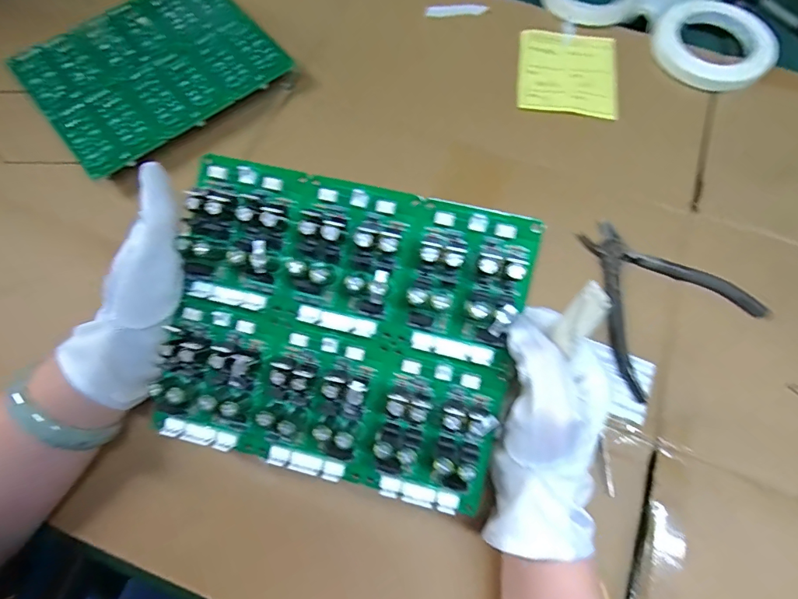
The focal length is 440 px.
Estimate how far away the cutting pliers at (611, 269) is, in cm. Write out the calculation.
Edge pixels: (575, 235), (770, 313)
Physical size across the line of sight ≈ 17.5 cm
Size in the image = sqrt((770 - 575)^2 + (313 - 235)^2) = 210 px
Depth = focal length * physical size / size in the image = 440 * 17.5 / 210 = 36.7 cm
